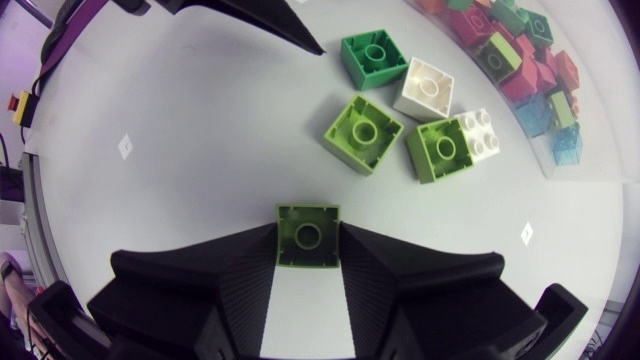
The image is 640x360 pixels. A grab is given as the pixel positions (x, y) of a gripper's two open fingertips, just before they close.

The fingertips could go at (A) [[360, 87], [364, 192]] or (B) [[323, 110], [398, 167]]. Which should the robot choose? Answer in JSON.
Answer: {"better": "B", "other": "blocked"}

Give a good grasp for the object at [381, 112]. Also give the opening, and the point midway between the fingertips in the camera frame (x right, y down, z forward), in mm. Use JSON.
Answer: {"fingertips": [[323, 113], [396, 167]], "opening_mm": 54, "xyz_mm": [29, -17, 130]}

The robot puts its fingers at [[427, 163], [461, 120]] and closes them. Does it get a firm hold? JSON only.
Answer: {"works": false, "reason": "too_narrow"}

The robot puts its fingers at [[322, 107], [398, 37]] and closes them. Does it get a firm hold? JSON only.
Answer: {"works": false, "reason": "off_balance"}

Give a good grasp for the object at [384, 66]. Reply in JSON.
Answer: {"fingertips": [[409, 188], [470, 102]]}

